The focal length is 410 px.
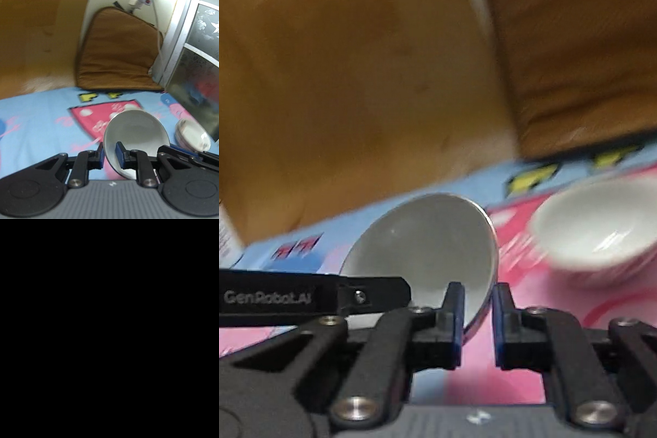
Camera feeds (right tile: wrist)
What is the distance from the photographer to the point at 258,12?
460 millimetres

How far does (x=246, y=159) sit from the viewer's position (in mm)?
582

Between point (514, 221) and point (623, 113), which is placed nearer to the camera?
point (514, 221)

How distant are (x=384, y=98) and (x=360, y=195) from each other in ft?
0.435

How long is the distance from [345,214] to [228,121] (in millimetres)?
243

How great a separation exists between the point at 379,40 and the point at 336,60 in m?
0.064

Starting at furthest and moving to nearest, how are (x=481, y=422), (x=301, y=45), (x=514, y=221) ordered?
(x=301, y=45) > (x=514, y=221) > (x=481, y=422)

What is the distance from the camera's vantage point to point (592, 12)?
0.399m

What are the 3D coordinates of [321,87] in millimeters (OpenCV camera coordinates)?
(-158, -172, 511)

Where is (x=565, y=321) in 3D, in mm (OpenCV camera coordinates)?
(30, 25, 94)

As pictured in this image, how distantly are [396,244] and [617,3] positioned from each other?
1.281 feet

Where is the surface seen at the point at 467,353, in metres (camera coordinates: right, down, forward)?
(0.016, 0.079, 0.231)

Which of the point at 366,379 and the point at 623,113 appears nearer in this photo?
the point at 366,379

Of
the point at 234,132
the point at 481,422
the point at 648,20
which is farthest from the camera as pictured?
the point at 234,132

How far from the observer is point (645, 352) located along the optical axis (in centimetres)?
7.1

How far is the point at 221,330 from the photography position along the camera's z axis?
379 millimetres

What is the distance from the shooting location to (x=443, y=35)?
0.459 m

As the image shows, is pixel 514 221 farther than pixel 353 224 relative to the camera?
No

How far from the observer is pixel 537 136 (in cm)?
46.5

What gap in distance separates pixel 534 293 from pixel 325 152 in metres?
0.401

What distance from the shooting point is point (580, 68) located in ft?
1.429

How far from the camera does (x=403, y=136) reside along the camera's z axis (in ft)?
1.745

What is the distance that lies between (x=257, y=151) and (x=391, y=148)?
215 millimetres
